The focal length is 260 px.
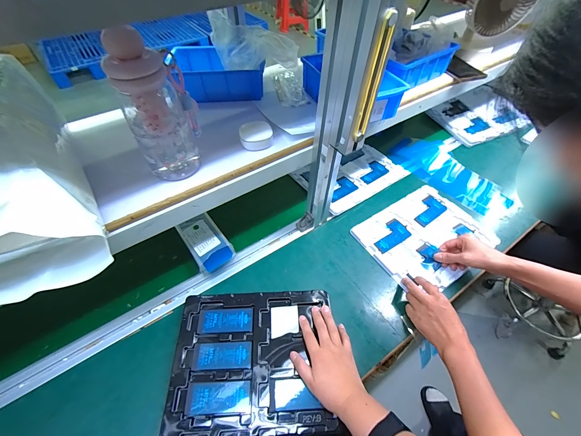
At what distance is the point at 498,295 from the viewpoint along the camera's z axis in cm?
132.5

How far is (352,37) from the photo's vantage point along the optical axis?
315mm

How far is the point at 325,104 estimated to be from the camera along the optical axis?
0.410 m

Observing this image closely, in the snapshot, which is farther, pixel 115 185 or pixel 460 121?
pixel 460 121

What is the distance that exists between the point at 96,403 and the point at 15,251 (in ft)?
0.991

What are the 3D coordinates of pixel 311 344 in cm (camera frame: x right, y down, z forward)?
(3.5, 21.4, 44.5)

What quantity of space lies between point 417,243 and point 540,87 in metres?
0.450

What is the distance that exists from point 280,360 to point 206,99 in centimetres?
53.2

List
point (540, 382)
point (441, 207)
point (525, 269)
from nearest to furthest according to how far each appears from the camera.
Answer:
point (525, 269), point (441, 207), point (540, 382)

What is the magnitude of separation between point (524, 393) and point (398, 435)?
4.072 feet

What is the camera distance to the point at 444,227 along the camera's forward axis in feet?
2.147

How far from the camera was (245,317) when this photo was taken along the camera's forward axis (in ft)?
1.614

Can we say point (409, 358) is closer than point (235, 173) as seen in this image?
No

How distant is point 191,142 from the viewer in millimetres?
402

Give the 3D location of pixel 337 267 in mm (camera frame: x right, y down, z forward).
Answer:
(104, 109, 577)

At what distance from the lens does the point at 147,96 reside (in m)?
0.330

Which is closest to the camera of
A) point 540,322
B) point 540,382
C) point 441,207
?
point 441,207

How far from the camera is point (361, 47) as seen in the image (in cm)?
31.2

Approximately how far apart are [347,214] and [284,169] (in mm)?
269

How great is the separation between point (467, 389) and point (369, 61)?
0.471 m

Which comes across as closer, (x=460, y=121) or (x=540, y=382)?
(x=460, y=121)

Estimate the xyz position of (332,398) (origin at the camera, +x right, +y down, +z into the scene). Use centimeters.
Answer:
(6.2, 26.5, 38.6)

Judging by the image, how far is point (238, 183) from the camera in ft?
1.481
